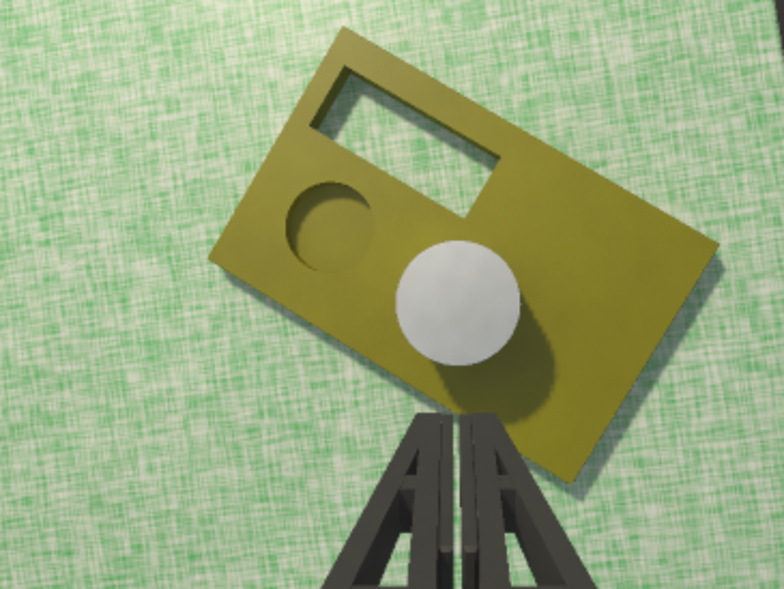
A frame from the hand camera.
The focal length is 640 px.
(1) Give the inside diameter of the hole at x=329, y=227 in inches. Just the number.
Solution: 1.7
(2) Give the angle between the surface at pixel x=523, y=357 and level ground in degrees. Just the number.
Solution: 0
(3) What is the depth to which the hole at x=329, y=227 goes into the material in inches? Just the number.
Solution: 0.3
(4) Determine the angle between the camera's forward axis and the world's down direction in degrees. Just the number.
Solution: 10
